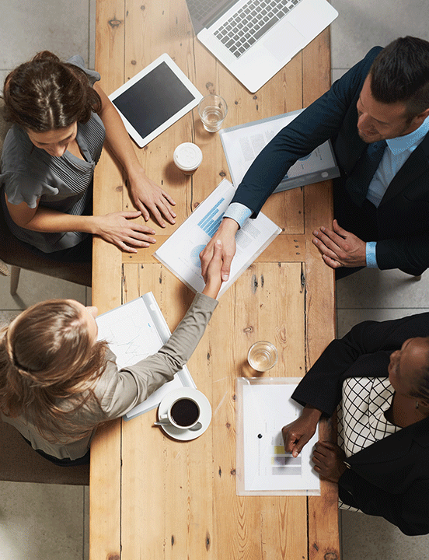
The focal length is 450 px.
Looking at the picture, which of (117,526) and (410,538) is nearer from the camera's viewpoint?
(117,526)

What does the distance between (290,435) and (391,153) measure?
36.5 inches

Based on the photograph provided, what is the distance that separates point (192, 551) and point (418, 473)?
2.20 ft

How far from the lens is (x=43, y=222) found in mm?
1536

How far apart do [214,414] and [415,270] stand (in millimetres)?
1036

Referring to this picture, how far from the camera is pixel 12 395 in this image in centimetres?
117

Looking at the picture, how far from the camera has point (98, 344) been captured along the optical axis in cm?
120

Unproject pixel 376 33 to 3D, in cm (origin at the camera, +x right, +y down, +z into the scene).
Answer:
(88, -134, 247)

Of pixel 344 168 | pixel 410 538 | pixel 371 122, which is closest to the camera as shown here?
pixel 371 122

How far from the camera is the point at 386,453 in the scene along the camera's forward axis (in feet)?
4.21

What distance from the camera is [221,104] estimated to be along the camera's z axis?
1.54m

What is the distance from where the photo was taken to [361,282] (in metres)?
2.33

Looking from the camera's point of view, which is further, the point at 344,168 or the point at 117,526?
the point at 344,168

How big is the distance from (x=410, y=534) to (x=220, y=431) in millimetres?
630

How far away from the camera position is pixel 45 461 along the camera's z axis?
1.59m

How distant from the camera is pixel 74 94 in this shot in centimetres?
122

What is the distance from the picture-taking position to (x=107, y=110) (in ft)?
4.98

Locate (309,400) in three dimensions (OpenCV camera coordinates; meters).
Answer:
(0.28, 0.36, 1.34)

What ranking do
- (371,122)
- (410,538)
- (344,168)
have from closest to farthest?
1. (371,122)
2. (344,168)
3. (410,538)

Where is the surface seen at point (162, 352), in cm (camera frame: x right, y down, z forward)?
(-15, 21, 134)

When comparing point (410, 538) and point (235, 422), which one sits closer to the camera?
point (235, 422)

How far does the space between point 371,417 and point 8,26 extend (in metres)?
2.66

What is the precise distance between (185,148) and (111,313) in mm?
592
